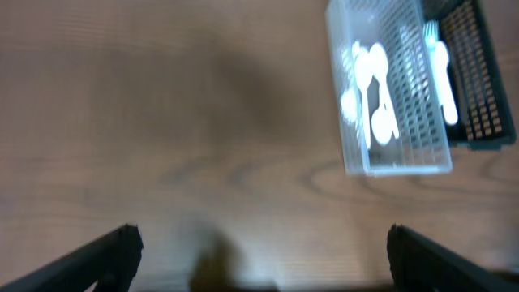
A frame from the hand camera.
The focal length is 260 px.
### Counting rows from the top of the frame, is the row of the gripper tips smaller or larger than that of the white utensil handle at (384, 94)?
larger

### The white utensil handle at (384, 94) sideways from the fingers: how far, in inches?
8.6 inches to the right

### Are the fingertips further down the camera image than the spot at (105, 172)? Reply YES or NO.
YES

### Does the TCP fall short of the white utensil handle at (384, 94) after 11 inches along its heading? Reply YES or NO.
YES

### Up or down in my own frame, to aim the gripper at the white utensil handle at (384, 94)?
down

